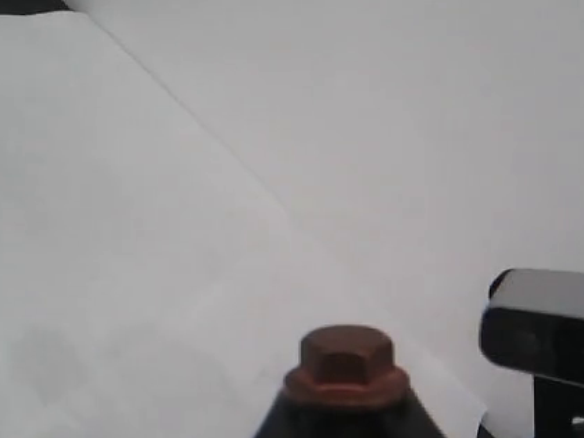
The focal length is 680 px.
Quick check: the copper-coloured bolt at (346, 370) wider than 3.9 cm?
No
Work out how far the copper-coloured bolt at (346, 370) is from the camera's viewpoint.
10.6 cm
